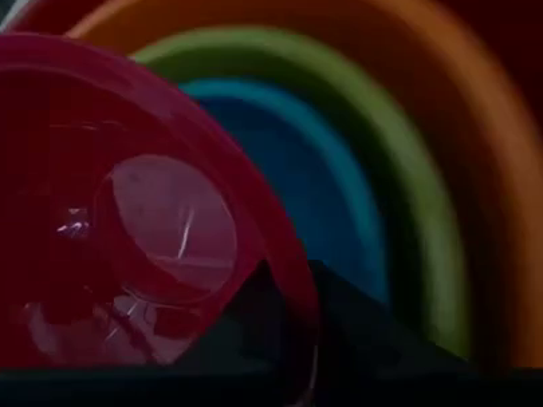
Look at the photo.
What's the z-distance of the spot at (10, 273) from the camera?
Approximately 138 millimeters.

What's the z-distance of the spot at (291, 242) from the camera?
Approximately 84 millimeters.

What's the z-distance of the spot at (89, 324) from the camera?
Approximately 137 millimeters.

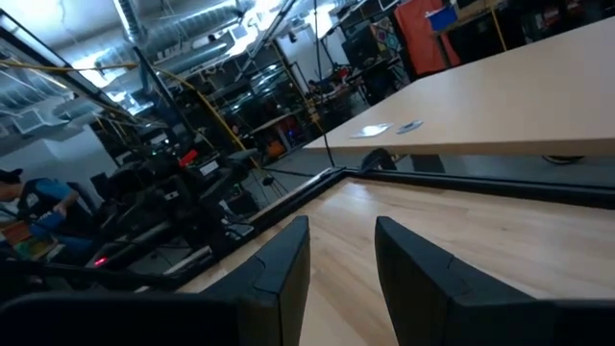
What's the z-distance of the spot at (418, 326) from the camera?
Approximately 73 millimeters.

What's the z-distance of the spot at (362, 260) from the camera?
Approximately 446 millimeters.

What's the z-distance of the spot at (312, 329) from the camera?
Approximately 370 millimeters.

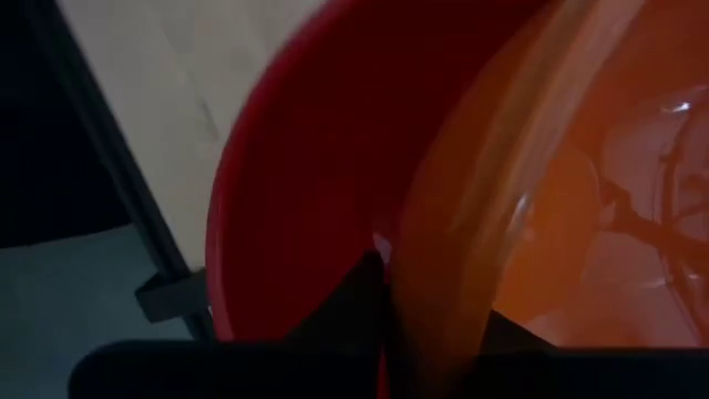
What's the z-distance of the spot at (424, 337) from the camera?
Approximately 66 millimeters.

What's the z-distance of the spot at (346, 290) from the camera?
Approximately 77 millimeters.

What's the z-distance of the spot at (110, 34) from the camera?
Approximately 216 millimeters.

